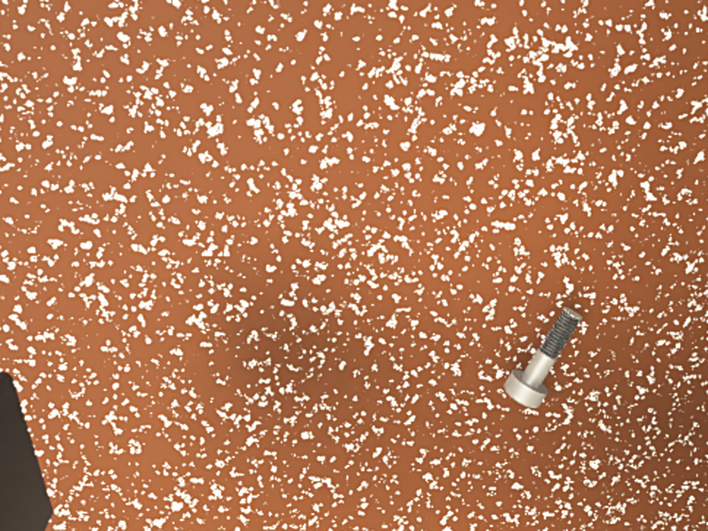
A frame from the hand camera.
1. Distance between the bolt at (541, 362) and the spot at (634, 479) please
In inches, please. Digits only.
2.0
2. Distance between the spot at (454, 448) and the spot at (348, 378) please
In inches, please. Digits only.
1.3
3. Distance between the spot at (682, 381) and the spot at (329, 258) please
In inches, please. Digits only.
3.7
4. Distance between the spot at (461, 280) and the spot at (661, 435) please
In inches, please. Digits only.
2.8
5. How far from the camera would you say the bolt at (541, 362) is, in inches? Digits only.
7.1
